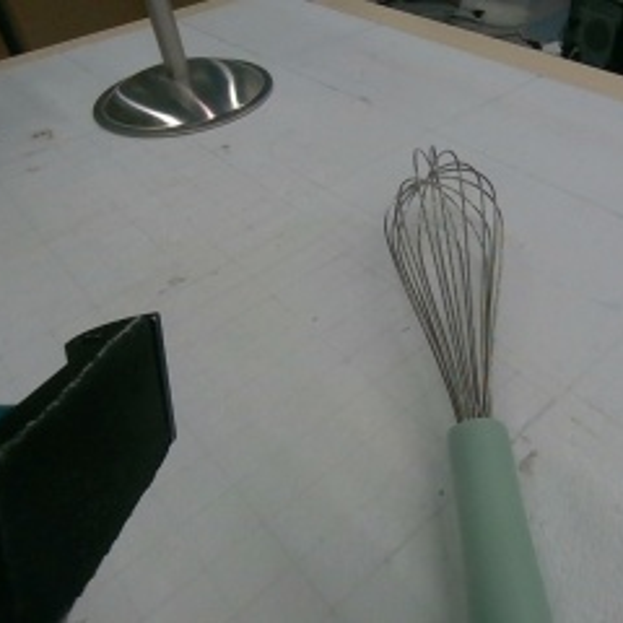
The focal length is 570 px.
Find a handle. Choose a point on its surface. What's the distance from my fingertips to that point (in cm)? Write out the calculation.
Where the fingertips would meet: pixel (417, 343), depth ≈ 11.2 cm
Handle: pixel (499, 517), depth ≈ 17.5 cm
Forward = object depth - fingertip depth = 17.5 - 11.2 = 6.3 cm
Right of the fingertips ≈ 3.0 cm
Down from the fingertips ≈ 5.8 cm
Total distance = sqrt(forward^2 + right^2 + down^2) = sqrt(6.3^2 + 3.0^2 + 5.8^2) = 9.1 cm
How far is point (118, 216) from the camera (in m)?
0.348
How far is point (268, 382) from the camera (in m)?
0.246
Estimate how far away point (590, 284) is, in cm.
27.8
